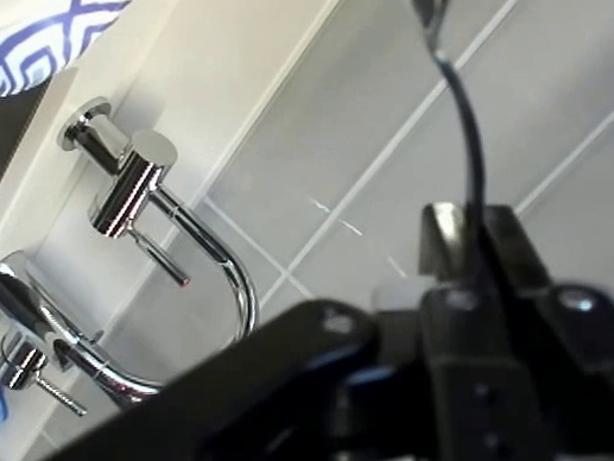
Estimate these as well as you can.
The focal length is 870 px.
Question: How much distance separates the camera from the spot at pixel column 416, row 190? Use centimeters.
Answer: about 68.5cm

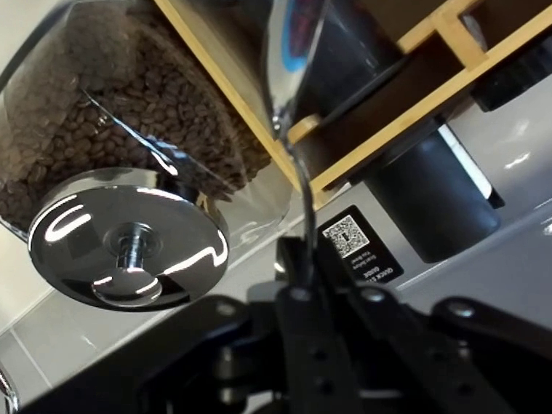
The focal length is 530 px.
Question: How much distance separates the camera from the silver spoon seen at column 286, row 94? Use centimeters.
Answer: about 15.3cm

